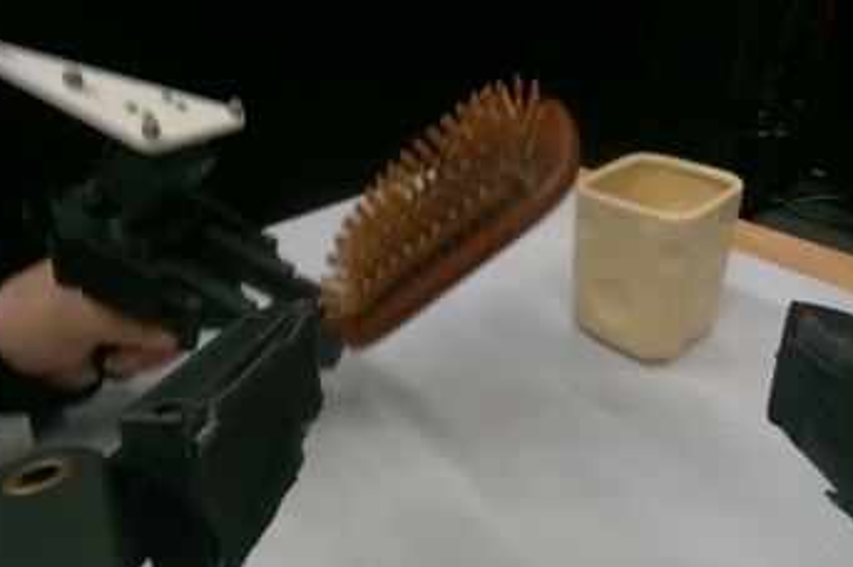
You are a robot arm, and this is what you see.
Input: Which would a lidar pulse from the camera bounce back from later: the hairbrush near 481,177 or the cup near 655,217?
Output: the cup
Input: In the camera view, does sliding the cup near 655,217 toward the hairbrush near 481,177 mean moving it left or right?
Output: left
Input: With the photo rotated by one half turn, is the hairbrush near 481,177 to the right or left of the cup near 655,217?
Output: right
